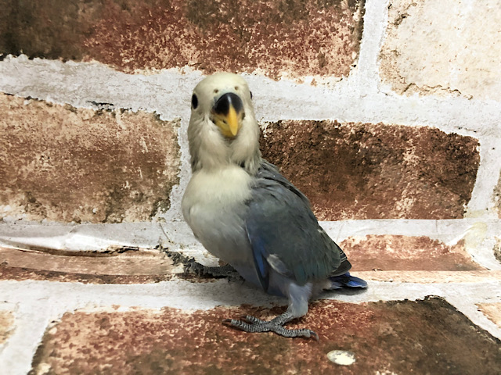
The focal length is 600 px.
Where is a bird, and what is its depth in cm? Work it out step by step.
Pixel: (254, 210)
Opposite edges: (196, 86), (315, 339)
Size in the image = √((315 - 196)² + (339 - 86)²) = 280 px
Actual size ≈ 11.0 cm
Depth = focal length × actual size / size in the image = 600 × 11.0 / 280 = 23.6 cm
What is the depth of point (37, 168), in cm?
27.2
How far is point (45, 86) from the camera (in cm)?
26.1
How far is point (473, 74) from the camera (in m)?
0.29
